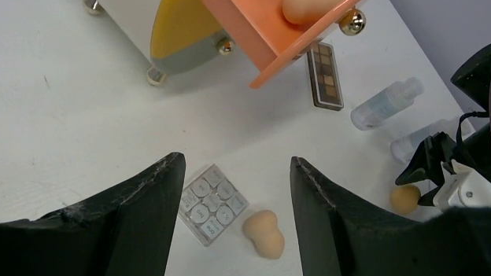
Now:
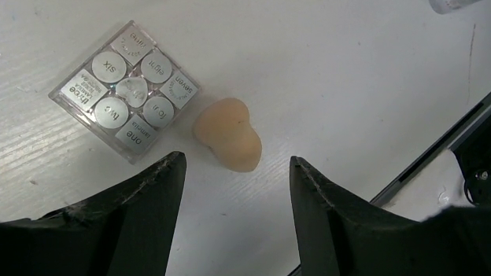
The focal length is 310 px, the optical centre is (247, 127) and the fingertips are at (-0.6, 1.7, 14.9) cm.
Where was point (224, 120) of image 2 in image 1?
[263, 221]
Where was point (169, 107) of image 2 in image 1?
[230, 213]
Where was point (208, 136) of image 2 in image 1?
[252, 232]
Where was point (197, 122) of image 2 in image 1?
[245, 223]
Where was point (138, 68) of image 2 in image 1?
[216, 189]
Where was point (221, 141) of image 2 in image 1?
[259, 235]
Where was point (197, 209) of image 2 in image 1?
out of view
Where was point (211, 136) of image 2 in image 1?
[253, 232]
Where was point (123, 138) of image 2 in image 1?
[205, 229]
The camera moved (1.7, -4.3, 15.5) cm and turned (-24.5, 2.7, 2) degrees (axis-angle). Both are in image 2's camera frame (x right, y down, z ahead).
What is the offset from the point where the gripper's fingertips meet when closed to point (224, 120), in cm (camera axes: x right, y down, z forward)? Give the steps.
In image 1: (263, 221)
Lens distortion: small
Without the rotation = (263, 221) rotated by (24.5, -2.7, -2) degrees = (249, 85)
Shift in y = 85 − 120 = -35 px
Pixels from centre = 85 − 127 = -42 px
Depth = (focal length × move down − pixels from centre × move ahead) ÷ shift = (310 × (-4.3) − (-42) × 15.5) ÷ (-35) = (-1333 − (-651)) ÷ (-35) = -682 ÷ (-35) = 19.5 cm
Right of the camera = (x − centre x) × depth ÷ focal length = (224 − 247) × 19.5 ÷ 310 = -1.4 cm
Down from the camera = (y − centre y) × depth ÷ focal length = (120 − 127) × 19.5 ÷ 310 = -0.4 cm
Offset = (right, down, depth) − fingertips = (-1.4, -0.4, 19.5) − (-0.6, 1.7, 14.9) = (-0.8, -2.1, 4.6) cm
Between the fingers? no
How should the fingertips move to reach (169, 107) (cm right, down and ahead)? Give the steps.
In image 1: (230, 213)
Lens distortion: small
Without the rotation = (230, 213) rotated by (24.5, -2.7, -2) degrees = (216, 79)
Shift in x = 216 − 169 = 47 px
Pixels from centre = 216 − 247 = -31 px
Depth = (focal length × move right − pixels from centre × move ahead) ÷ shift = (310 × 1.7 − (-31) × 15.5) ÷ 47 = (527 − (-480.5)) ÷ 47 = 1007.5 ÷ 47 = 21.4 cm
Right of the camera = (x − centre x) × depth ÷ focal length = (169 − 247) × 21.4 ÷ 310 = -5.4 cm
Down from the camera = (y − centre y) × depth ÷ focal length = (107 − 127) × 21.4 ÷ 310 = -1.4 cm
Offset = (right, down, depth) − fingertips = (-5.4, -1.4, 21.4) − (-0.6, 1.7, 14.9) = (-4.8, -3.1, 6.5) cm
Between the fingers? no
